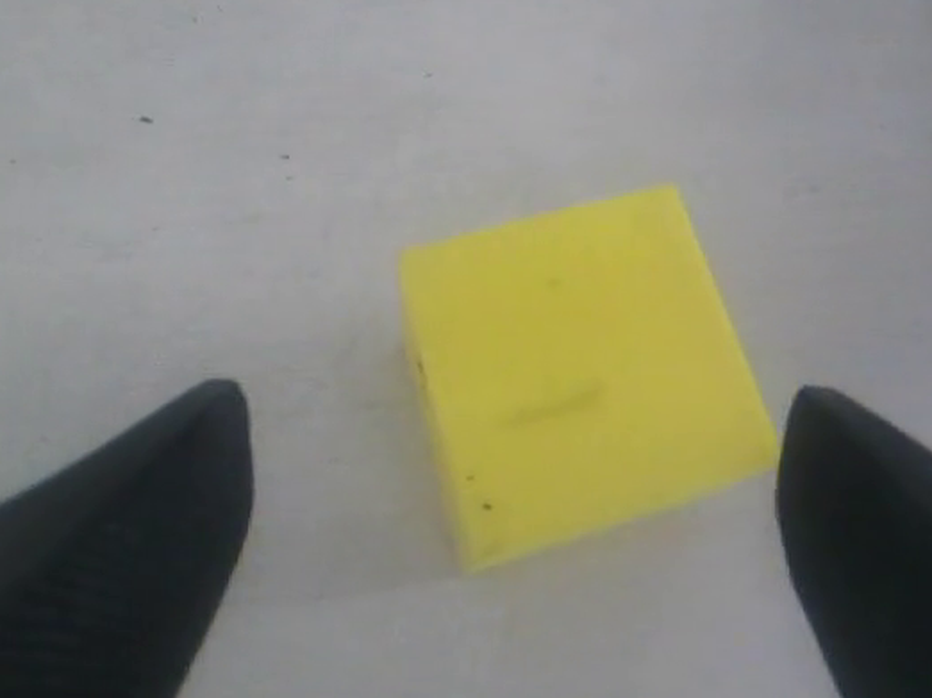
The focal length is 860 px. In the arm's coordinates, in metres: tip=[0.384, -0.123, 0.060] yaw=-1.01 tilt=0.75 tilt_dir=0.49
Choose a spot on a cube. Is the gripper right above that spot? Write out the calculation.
Cube: at (591, 397)
Going straight down, the gripper lands at: (499, 485)
Gap right in the picture: about 0.018 m
Gap up in the picture: about 0.017 m
Picture right, in the arm's axes = (cos(yaw), sin(yaw)) = (cos(-1.01), sin(-1.01)) = (0.532, -0.847)
Picture up, in the arm's axes = (-sin(yaw), cos(yaw)) = (0.847, 0.532)
Move = gap right * picture right + gap up * picture up = 0.018 * (0.532, -0.847) + 0.017 * (0.847, 0.532) = (0.024, -0.006) m
Goal = tip + move = (0.384, -0.123) + (0.024, -0.006) = (0.408, -0.129) m
Distance to move = sqrt(0.024^2 + (-0.006)^2) = 0.025 m
Lined up (within 0.02 m)? 0.025 >= 0.02, so no
